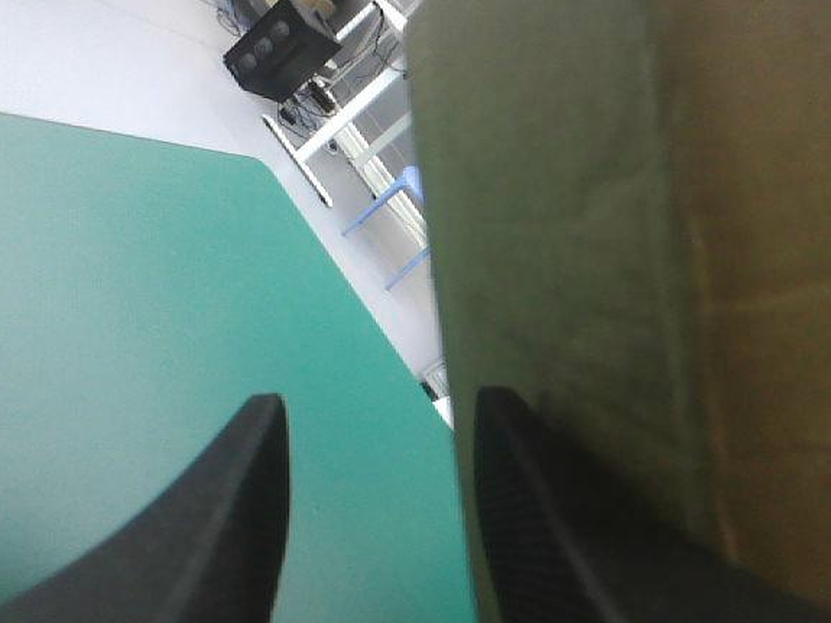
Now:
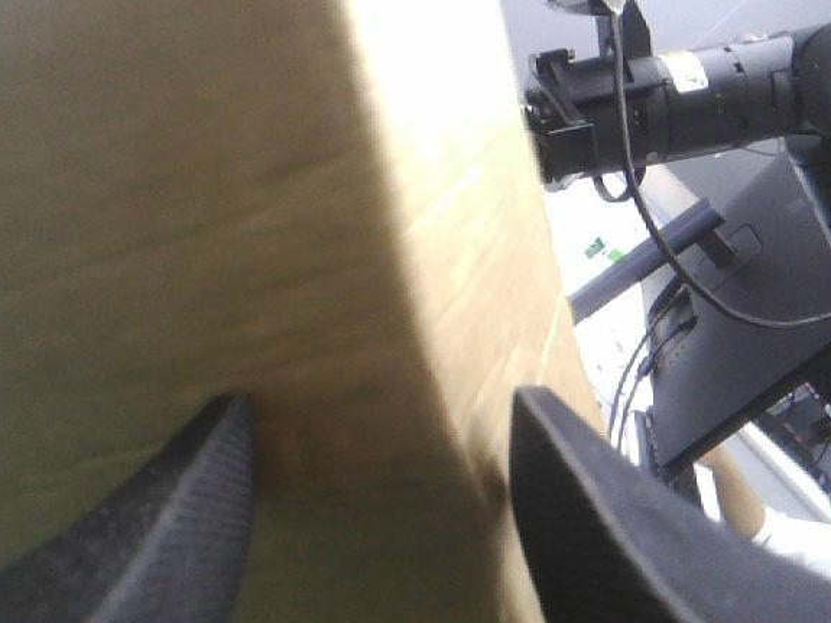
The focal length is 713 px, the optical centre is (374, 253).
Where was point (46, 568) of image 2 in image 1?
on the gripper
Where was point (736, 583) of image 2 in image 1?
on the gripper
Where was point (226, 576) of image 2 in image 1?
on the gripper
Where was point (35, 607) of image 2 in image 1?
on the gripper
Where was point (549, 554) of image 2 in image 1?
on the gripper
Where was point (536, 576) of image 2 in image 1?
on the gripper
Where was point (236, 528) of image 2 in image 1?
on the gripper
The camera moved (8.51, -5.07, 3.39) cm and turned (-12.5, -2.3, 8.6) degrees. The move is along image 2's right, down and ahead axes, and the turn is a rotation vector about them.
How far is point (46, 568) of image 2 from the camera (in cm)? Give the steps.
Same point in image 1: it moves with the camera, so can't triangulate
Depth ≈ 7.1 cm
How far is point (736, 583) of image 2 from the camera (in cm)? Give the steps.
Same point in image 1: it moves with the camera, so can't triangulate
Depth ≈ 6.5 cm
